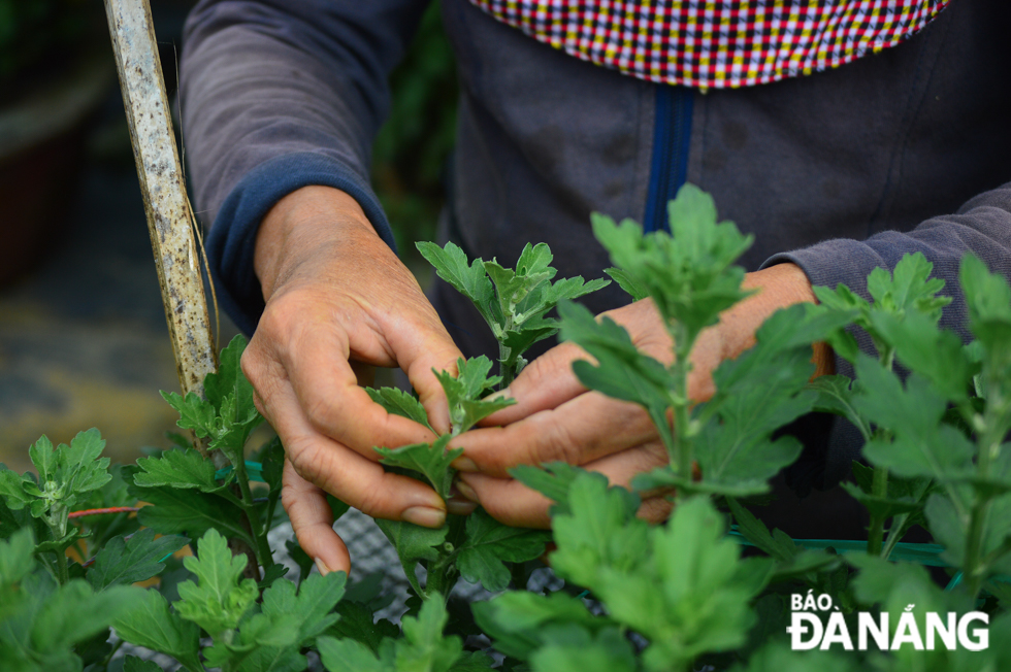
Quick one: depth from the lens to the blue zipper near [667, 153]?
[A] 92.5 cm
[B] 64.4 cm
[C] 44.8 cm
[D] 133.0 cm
[B] 64.4 cm
